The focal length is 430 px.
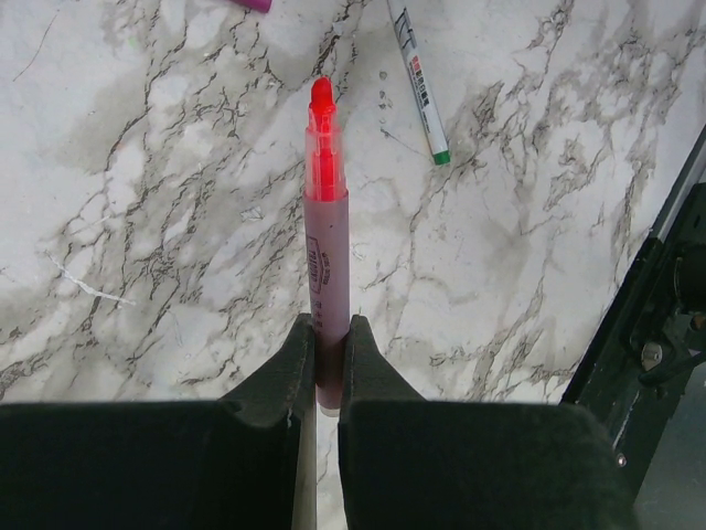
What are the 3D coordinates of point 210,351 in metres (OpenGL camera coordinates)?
(-0.075, -0.042, -0.222)

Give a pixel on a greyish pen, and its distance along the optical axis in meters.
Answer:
(416, 77), 0.272 meters

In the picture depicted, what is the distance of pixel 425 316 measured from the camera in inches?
11.17

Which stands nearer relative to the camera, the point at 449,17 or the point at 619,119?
the point at 449,17

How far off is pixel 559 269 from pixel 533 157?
0.091 metres

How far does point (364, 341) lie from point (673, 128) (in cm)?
45.5

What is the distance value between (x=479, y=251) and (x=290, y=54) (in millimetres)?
175

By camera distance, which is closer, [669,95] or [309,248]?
[309,248]

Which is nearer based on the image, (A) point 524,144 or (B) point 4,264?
(B) point 4,264

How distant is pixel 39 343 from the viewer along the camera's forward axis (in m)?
0.189

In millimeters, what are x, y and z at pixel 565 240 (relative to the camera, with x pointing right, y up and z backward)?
(167, 24, -345)

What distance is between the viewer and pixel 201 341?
8.67 inches

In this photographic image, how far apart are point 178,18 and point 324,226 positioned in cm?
17.7

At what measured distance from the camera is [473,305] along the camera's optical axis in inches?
11.90

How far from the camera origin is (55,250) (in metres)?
0.191

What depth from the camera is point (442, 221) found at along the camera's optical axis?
0.289 metres

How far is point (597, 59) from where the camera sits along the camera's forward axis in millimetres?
361

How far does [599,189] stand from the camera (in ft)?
1.198

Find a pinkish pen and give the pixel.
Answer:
[327, 242]
